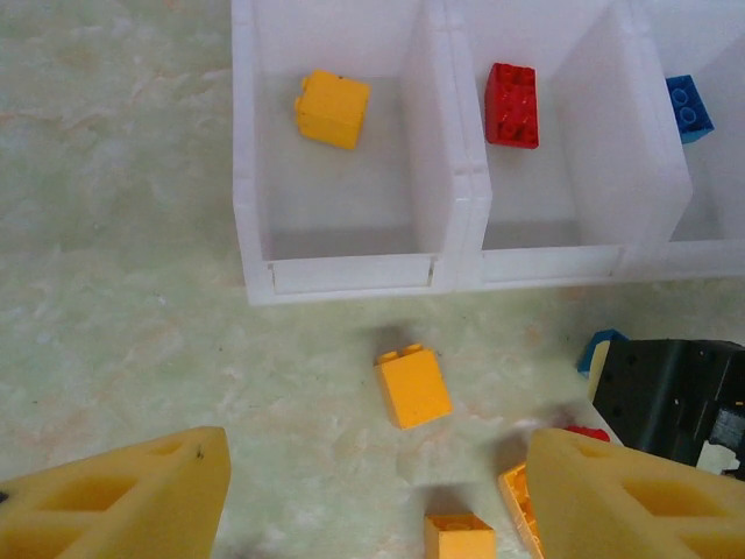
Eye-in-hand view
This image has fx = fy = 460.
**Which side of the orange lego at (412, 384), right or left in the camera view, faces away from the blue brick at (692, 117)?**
left

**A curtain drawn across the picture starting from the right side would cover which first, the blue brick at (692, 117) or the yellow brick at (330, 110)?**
the blue brick

